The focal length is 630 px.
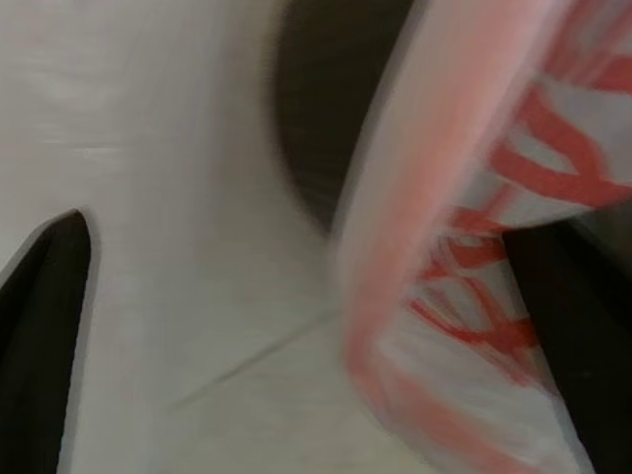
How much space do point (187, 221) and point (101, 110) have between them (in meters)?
0.069

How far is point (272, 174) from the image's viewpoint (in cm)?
31.2

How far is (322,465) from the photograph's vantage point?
364 millimetres

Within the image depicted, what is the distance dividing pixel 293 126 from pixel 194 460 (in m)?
0.183

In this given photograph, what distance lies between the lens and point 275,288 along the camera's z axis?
330mm

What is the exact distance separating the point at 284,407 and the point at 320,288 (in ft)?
0.230

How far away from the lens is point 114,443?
0.300 metres

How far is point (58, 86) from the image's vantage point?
245 millimetres

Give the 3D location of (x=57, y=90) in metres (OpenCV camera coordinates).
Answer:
(-0.107, -0.060, 0.245)

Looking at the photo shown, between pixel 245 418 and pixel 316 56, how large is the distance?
19.3cm

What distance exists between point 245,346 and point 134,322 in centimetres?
6.2

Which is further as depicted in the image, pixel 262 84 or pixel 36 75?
pixel 262 84

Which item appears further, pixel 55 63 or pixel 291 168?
pixel 291 168

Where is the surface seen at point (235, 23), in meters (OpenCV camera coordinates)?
(-0.038, -0.098, 0.285)

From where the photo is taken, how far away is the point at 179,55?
275 mm

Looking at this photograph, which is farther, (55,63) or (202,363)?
(202,363)

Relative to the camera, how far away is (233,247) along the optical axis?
1.033ft

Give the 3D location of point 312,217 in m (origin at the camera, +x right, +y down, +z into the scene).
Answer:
(-0.004, -0.010, 0.325)

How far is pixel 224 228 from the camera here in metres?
0.310

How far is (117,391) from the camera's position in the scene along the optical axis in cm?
29.6

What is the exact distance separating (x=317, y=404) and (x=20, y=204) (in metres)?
0.198
